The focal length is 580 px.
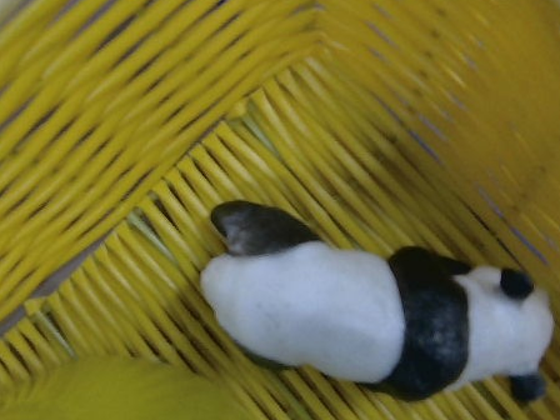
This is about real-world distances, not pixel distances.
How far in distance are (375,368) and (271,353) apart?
2.4 cm

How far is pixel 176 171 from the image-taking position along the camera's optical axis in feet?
0.54

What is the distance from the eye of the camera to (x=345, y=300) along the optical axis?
0.405 feet

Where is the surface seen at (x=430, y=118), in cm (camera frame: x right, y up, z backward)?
(3.8, 2.3, -14.9)

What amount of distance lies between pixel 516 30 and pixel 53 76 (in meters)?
0.09

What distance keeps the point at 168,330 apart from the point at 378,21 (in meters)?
0.10

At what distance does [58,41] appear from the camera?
0.12 metres

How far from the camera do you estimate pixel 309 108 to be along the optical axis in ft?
0.53

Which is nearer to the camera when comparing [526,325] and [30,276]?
[526,325]

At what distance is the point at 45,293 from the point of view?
169mm

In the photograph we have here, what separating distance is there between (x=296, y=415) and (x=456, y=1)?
0.12 metres

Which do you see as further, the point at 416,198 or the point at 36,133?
the point at 416,198

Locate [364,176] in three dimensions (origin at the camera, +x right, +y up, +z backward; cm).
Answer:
(2.3, 0.9, -16.1)

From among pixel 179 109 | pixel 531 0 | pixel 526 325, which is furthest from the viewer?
pixel 179 109

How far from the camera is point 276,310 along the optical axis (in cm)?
12.7

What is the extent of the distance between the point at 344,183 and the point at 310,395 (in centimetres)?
6.2

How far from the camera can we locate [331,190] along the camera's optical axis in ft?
0.53

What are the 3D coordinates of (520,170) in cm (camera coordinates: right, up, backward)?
(5.5, 0.9, -13.6)

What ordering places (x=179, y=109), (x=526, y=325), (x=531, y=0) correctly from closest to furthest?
(x=531, y=0) < (x=526, y=325) < (x=179, y=109)

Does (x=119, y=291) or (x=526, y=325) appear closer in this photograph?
(x=526, y=325)

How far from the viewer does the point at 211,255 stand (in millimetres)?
165

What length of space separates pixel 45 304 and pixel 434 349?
0.11 metres

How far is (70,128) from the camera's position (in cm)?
13.4
